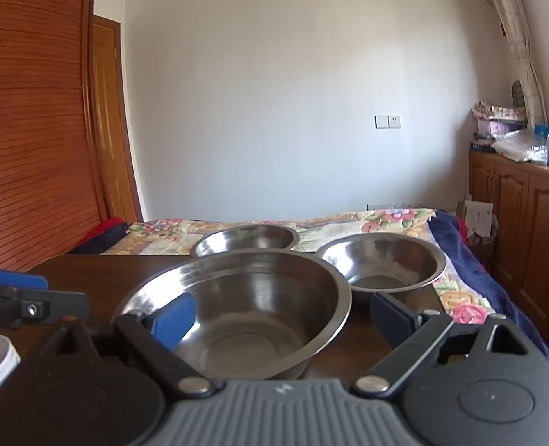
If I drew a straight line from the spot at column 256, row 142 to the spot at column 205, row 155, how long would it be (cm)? My estimate is 39.6 centimetres.
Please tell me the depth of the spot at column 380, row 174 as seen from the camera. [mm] Close to 1926 millimetres.
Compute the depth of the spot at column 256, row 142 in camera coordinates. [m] 2.037 metres or so.
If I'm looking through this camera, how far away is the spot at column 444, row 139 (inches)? Estimated at 69.1 inches.
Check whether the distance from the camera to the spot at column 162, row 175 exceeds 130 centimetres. Yes.
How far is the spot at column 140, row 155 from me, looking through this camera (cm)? The camera is 224.4 centimetres from the spot at column 140, row 155.
